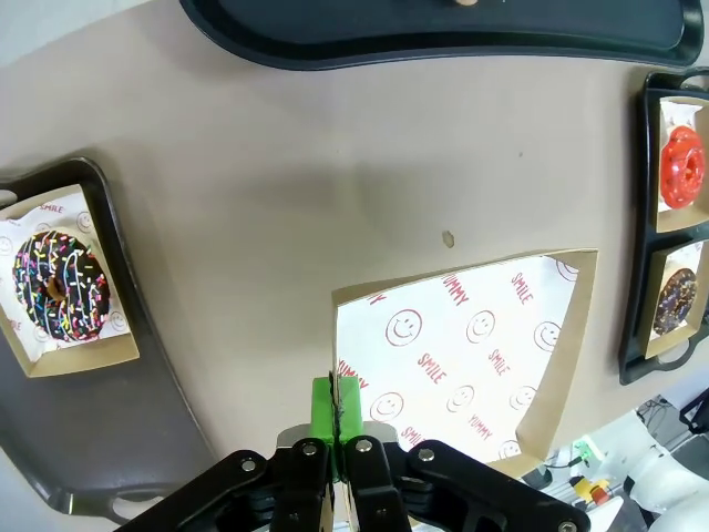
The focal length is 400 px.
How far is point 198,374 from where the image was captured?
1.109 feet

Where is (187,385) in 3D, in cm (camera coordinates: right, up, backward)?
(-15.4, -10.5, -34.0)

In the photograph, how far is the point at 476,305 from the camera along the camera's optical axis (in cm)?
16.3

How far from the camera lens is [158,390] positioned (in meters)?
0.336

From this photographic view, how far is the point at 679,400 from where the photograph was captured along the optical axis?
1503 mm

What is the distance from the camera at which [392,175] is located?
1.010ft

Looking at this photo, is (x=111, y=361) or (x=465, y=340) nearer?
(x=465, y=340)

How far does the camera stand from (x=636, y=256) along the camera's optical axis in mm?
369

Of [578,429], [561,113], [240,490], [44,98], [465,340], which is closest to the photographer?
[240,490]

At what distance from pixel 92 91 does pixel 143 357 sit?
0.231 meters

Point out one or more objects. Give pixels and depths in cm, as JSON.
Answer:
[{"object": "box", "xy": [465, 345], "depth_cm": 17.0}]

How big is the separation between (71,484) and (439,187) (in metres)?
0.547

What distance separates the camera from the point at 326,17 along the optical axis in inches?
10.01

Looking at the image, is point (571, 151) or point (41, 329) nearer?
point (41, 329)

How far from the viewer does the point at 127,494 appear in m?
0.379

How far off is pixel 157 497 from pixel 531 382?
433mm

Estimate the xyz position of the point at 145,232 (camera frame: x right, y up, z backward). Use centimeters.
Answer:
(-16.4, 3.1, -28.7)

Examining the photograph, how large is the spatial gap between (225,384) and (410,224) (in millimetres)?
218
